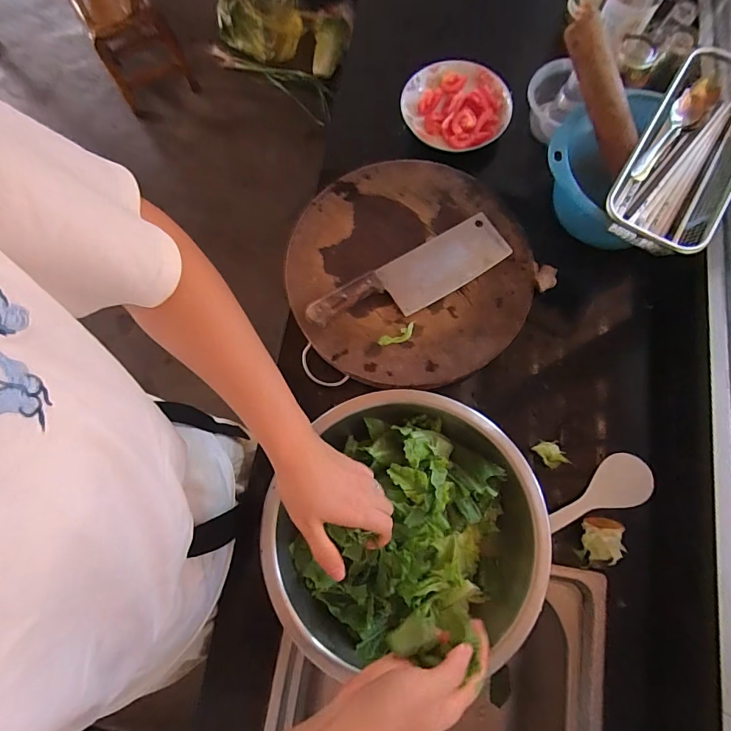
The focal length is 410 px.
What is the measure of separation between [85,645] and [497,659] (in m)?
0.384

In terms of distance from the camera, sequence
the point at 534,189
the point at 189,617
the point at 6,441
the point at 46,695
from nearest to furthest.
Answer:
the point at 6,441 < the point at 46,695 < the point at 189,617 < the point at 534,189

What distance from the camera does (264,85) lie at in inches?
64.36

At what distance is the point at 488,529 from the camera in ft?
1.636

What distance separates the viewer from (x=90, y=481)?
24.1 cm

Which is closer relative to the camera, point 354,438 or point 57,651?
point 57,651

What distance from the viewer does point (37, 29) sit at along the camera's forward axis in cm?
174.4

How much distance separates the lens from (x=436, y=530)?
469mm

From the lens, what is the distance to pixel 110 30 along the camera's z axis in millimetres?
1482

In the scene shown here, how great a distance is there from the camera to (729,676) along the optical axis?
1.494 ft

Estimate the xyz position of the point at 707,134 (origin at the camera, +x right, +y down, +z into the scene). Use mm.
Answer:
(450, -304, 544)

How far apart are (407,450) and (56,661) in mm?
351

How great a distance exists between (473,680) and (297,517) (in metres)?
0.201

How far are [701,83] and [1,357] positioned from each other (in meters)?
0.809

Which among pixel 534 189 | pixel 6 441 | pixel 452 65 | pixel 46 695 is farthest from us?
pixel 534 189

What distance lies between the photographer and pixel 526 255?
59.0cm

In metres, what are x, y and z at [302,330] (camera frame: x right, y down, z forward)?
(-0.089, -0.049, 0.582)

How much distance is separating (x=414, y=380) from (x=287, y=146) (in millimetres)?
1469

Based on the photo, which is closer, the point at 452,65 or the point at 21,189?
the point at 21,189

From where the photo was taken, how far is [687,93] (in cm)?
55.3

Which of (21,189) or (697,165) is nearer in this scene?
(21,189)

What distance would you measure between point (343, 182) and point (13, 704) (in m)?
0.637

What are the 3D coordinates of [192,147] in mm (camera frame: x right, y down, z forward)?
(-711, -895, 1701)
